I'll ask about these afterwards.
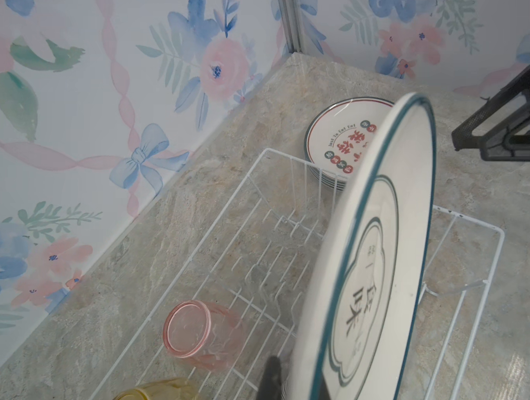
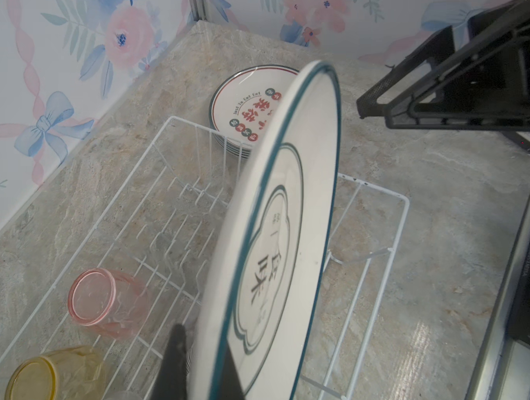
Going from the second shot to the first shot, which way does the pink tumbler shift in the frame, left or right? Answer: Right
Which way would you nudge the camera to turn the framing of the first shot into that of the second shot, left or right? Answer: Right
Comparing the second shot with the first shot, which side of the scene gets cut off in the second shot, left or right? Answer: Left
